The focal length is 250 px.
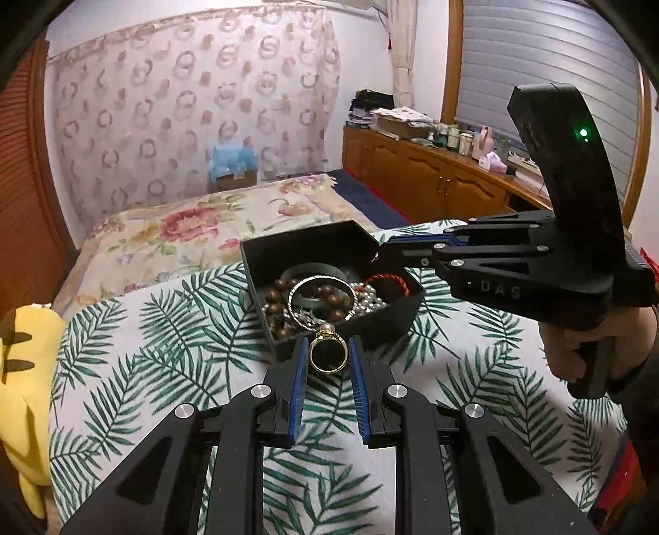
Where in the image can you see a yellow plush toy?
(25, 371)

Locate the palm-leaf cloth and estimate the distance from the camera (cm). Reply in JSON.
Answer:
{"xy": [165, 349], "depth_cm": 20.0}

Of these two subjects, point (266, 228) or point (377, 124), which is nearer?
point (266, 228)

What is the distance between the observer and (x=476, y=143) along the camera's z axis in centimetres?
124.2

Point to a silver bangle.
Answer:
(321,284)

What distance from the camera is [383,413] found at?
71 mm

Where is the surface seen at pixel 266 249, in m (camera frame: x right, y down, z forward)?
(-0.064, -0.031, 0.252)

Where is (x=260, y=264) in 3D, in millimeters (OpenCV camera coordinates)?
(-71, -16, 256)

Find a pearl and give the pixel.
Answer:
(327,354)

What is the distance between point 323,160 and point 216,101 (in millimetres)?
1060

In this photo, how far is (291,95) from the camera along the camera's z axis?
158.7cm

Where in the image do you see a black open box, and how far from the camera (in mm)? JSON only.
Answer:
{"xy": [406, 307], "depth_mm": 196}

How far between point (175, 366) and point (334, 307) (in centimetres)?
15.6

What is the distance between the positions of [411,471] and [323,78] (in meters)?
2.28

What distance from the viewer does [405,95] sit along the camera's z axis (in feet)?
5.28

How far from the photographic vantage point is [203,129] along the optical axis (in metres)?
1.47

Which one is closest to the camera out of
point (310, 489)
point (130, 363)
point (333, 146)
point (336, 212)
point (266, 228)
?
point (310, 489)

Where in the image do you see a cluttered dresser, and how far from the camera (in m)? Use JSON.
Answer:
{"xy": [432, 165], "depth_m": 1.350}

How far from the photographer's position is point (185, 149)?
1.48 m

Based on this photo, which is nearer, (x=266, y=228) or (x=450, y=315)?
(x=450, y=315)

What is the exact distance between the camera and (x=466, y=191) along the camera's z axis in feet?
3.95

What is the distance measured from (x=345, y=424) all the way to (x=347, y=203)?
108.8 centimetres

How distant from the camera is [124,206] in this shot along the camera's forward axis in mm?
1433
